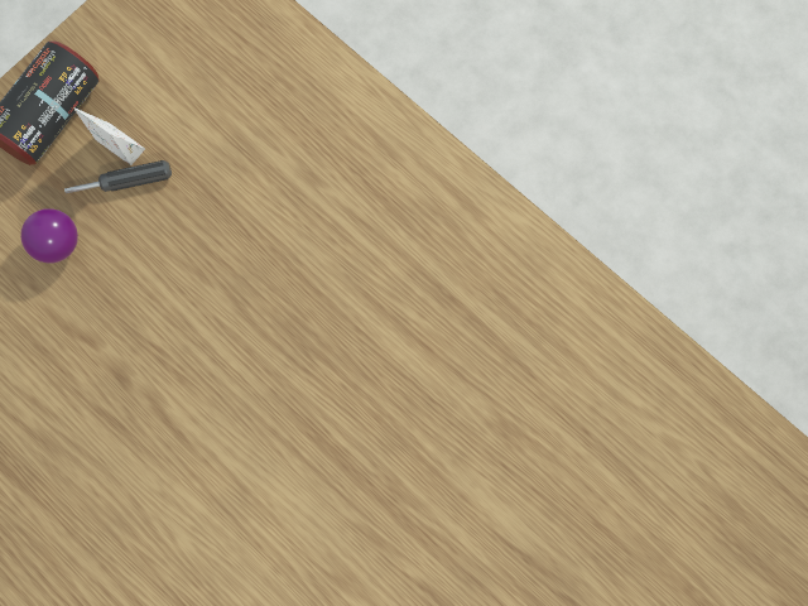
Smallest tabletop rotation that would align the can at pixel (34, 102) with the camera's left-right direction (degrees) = 58°
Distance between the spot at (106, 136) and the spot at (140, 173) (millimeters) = 54 mm
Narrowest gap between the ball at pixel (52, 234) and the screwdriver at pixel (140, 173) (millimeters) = 29 mm
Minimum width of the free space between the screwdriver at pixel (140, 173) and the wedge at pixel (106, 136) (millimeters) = 7 mm
